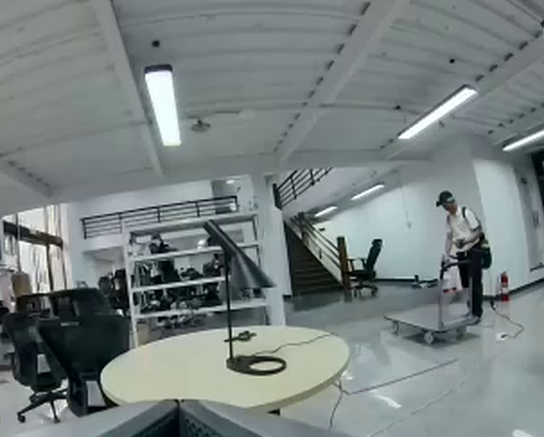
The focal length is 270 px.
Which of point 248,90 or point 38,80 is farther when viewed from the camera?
point 248,90

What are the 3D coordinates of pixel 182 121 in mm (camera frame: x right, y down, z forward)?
(-1008, -1186, 3076)

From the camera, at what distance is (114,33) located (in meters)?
1.419

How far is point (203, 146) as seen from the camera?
3832mm

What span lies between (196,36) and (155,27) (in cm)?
34.0

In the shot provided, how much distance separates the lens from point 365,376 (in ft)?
7.698

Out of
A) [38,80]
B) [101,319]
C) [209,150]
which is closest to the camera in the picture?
[101,319]

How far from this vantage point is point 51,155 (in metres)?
2.701

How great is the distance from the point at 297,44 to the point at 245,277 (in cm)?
230.9

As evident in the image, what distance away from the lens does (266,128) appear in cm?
377.0

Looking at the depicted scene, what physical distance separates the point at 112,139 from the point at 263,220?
2.455 m

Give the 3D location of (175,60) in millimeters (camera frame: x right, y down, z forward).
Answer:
(-747, -1395, 2124)

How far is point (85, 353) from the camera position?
3.410 ft

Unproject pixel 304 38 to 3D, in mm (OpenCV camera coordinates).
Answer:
(354, -1564, 2301)

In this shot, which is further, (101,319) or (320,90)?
(320,90)

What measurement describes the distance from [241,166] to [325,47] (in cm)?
232.2

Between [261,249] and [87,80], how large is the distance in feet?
10.315

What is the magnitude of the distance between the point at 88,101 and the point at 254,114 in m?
1.670

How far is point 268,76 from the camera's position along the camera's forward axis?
2708mm

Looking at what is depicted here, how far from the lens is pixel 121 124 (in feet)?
8.891

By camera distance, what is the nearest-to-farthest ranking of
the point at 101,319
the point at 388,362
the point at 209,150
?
the point at 101,319 < the point at 388,362 < the point at 209,150

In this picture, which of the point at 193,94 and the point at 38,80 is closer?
the point at 38,80

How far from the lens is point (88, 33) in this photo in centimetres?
150.1
